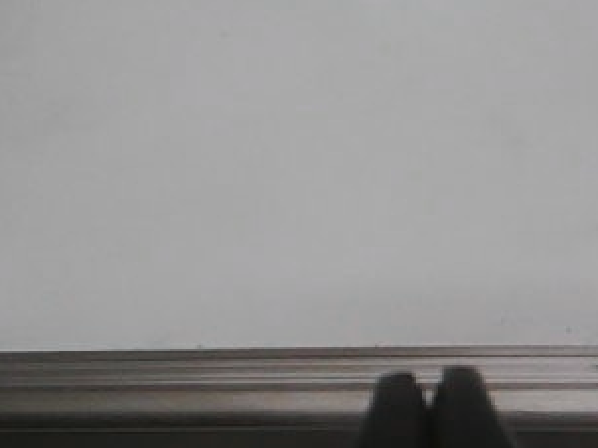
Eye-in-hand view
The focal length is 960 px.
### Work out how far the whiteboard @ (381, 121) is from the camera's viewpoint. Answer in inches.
roughly 10.6 in

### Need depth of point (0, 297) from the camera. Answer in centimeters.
roughly 29.2 cm

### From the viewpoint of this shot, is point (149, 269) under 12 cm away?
no

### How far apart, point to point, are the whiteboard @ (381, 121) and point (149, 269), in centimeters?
roughly 7.7 cm

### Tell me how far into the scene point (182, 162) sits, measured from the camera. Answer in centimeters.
roughly 28.3 cm

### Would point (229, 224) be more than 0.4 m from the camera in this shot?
no

